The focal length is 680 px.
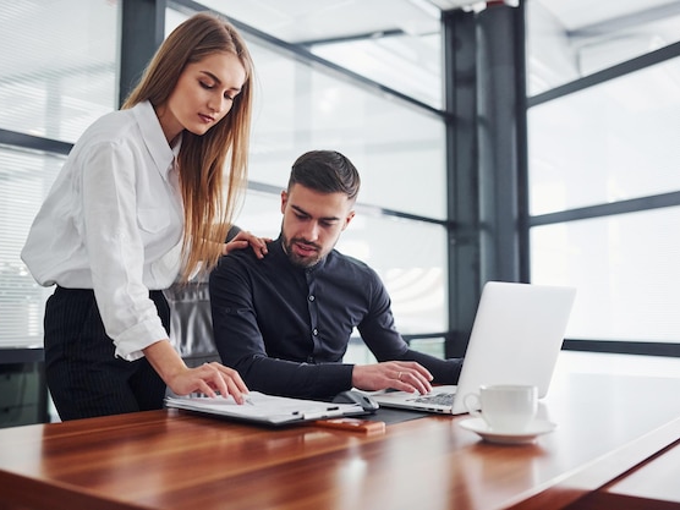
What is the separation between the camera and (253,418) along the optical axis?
108 centimetres

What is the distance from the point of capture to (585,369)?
13.3 ft

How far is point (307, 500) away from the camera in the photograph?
666 mm

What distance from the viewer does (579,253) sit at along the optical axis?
408 centimetres

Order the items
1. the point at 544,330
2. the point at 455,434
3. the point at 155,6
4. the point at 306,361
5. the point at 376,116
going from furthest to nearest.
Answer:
the point at 376,116
the point at 155,6
the point at 306,361
the point at 544,330
the point at 455,434

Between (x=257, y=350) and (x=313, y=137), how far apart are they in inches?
86.9

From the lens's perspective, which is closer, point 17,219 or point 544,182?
point 17,219

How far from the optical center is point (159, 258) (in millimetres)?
1528

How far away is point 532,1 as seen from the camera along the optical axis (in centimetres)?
436

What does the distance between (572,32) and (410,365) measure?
3536mm

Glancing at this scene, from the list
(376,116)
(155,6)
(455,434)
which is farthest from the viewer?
(376,116)

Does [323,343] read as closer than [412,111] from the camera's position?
Yes

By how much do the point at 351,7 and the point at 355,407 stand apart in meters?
3.39

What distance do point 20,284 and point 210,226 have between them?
3.34ft

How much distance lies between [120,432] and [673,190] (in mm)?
3329

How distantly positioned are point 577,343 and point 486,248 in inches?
33.2

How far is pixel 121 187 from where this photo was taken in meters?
1.28

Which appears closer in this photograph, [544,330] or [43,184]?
[544,330]

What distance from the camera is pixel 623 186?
3823 millimetres

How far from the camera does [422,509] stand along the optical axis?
65 centimetres

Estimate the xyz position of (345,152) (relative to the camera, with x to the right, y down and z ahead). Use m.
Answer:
(0.03, -0.60, 3.94)

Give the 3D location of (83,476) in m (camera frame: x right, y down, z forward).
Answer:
(-0.28, 0.24, 0.75)

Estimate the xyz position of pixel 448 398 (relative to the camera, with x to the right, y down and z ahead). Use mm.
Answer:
(222, 294, 1390)
